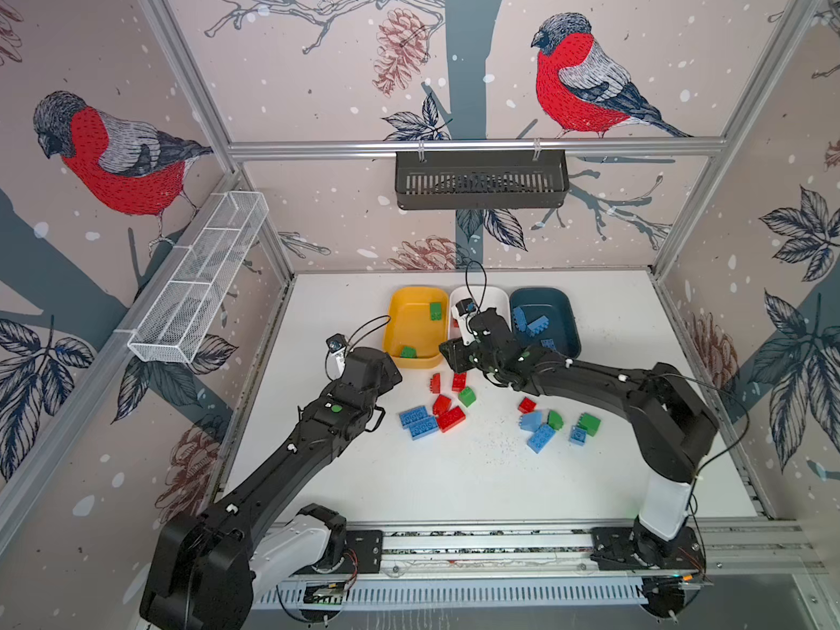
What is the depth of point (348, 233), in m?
1.174
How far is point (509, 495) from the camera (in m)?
0.836
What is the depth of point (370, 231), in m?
1.171
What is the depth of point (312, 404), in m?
0.616
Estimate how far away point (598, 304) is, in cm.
114.3
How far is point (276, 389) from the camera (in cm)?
97.7
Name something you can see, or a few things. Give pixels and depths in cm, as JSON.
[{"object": "blue lego", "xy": [520, 319], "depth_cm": 107.2}, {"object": "green lego", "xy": [585, 420], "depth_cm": 89.5}]
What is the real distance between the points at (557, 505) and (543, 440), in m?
0.131
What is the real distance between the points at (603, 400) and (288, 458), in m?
0.433
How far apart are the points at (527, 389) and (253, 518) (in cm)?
43.1
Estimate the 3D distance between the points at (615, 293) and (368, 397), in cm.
84.5
